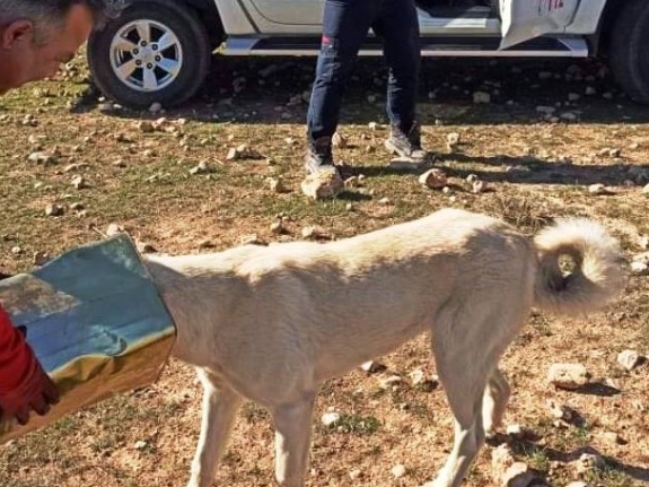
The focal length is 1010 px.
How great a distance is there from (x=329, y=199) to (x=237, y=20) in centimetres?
231

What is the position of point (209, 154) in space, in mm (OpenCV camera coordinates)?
(-808, -626, 7049)

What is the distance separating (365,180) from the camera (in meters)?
6.57

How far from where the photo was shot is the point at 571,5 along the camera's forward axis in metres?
7.70

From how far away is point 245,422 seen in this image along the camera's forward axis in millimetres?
4271

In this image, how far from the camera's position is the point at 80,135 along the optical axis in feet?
24.5

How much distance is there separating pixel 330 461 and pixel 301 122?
418 cm

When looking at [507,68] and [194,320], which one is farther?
[507,68]

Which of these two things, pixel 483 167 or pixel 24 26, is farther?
pixel 483 167

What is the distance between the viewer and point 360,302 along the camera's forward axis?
3.63m

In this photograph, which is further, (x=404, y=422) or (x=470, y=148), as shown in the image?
(x=470, y=148)

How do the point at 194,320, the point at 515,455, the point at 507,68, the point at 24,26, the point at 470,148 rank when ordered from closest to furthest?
1. the point at 24,26
2. the point at 194,320
3. the point at 515,455
4. the point at 470,148
5. the point at 507,68

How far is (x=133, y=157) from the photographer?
22.9 ft

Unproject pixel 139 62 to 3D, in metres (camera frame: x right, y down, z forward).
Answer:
(-1.47, -1.44, 7.96)

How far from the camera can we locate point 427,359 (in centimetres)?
469

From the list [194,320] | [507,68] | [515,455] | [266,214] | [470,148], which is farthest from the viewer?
[507,68]

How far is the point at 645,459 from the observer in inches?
160

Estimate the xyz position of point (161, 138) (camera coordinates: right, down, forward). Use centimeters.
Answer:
(-120, -77, 737)

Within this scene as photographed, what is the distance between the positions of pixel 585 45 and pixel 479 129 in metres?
1.08

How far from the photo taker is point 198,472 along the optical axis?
3.72m

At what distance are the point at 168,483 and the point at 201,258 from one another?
1045 millimetres

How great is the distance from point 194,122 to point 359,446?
164 inches

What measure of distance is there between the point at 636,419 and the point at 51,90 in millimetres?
5974
